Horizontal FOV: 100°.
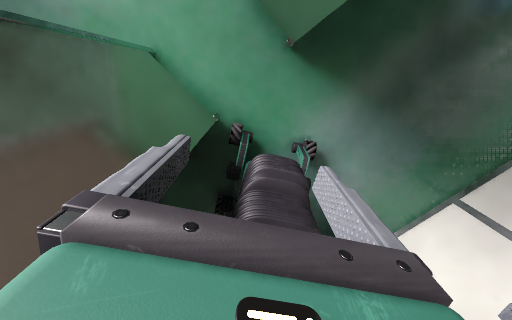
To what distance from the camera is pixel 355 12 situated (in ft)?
3.332

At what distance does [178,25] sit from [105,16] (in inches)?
13.37

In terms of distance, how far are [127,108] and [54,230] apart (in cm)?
56.7

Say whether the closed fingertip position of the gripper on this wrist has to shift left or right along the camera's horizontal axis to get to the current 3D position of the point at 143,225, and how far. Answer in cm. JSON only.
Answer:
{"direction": "left", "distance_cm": 3.1}

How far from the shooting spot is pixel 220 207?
1.076m

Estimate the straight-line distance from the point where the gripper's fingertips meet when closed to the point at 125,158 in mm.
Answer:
347

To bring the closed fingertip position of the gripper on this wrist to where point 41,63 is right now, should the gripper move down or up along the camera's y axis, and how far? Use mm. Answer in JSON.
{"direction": "up", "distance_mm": 191}

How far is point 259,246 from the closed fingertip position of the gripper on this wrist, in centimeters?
12.3

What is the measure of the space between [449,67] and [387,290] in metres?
1.503

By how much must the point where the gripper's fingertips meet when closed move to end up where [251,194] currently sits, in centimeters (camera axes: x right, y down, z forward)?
(-1.4, 11.5, 55.8)

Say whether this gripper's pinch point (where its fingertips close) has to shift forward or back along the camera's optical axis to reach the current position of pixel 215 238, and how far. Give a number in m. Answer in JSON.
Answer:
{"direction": "back", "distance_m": 0.122}

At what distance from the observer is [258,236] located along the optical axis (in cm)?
6.9

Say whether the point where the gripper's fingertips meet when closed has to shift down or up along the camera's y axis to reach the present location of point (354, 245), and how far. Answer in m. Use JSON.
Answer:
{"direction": "down", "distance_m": 0.027}

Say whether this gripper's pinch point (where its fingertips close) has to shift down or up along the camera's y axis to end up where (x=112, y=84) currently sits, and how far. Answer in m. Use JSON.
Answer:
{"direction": "up", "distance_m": 0.202}

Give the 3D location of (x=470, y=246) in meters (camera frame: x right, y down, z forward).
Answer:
(1.141, 0.460, 1.150)

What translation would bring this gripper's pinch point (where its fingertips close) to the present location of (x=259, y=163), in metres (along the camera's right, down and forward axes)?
(0.015, 0.010, 0.638)

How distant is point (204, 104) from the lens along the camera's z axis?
1167 mm

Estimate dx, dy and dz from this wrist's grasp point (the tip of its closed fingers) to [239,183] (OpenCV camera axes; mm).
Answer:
(-101, 143, 1160)

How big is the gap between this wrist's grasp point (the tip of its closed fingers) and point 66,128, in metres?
0.368

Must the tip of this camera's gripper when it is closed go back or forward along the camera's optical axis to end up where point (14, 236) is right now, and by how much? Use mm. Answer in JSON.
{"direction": "forward", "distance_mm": 39}
